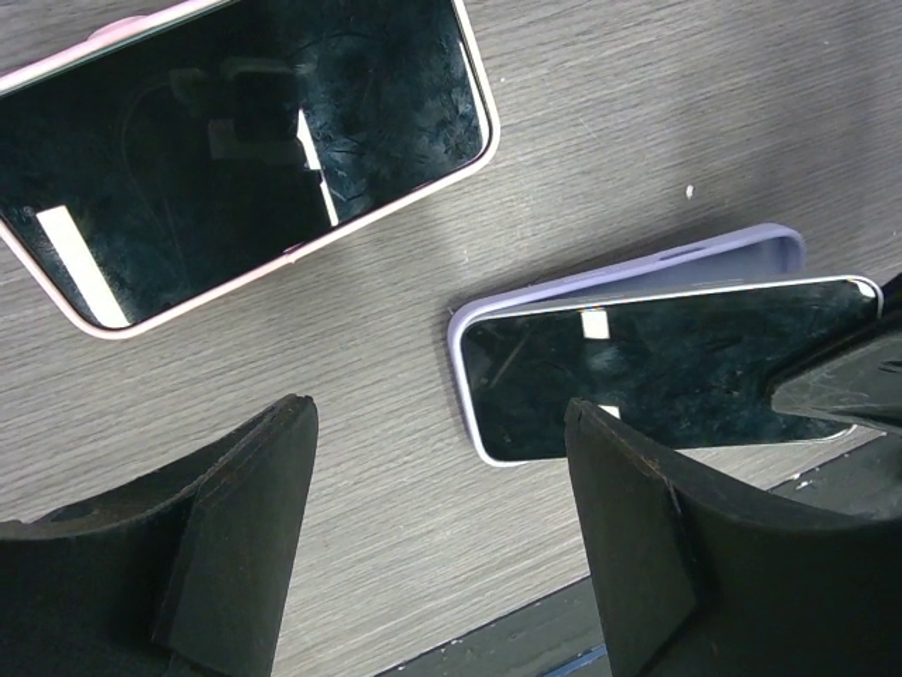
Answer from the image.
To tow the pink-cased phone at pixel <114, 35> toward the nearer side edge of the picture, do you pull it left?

yes

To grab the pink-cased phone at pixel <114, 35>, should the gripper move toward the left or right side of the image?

left

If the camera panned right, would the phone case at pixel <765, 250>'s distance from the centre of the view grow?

no

